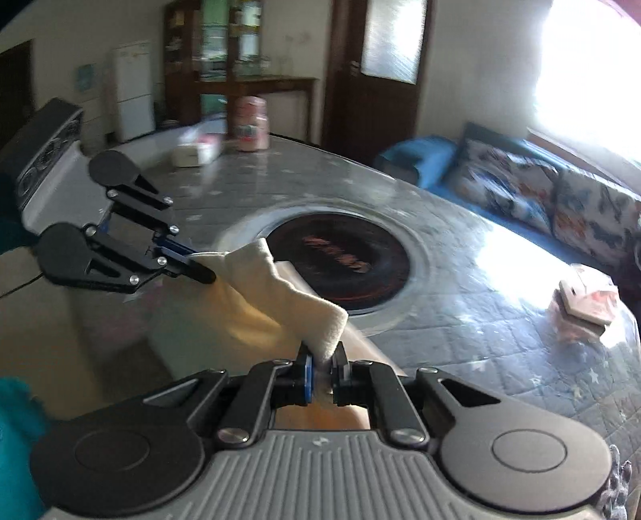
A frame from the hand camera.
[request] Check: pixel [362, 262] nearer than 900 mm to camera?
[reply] Yes.
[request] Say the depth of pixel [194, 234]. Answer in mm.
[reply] Approximately 428 mm.
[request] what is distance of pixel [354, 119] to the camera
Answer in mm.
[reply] Approximately 2300 mm.
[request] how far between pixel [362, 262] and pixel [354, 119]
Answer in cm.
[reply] Approximately 232.5 cm.
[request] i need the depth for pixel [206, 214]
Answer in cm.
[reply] Approximately 47.5 cm.
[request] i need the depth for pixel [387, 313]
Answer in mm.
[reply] Approximately 341 mm.
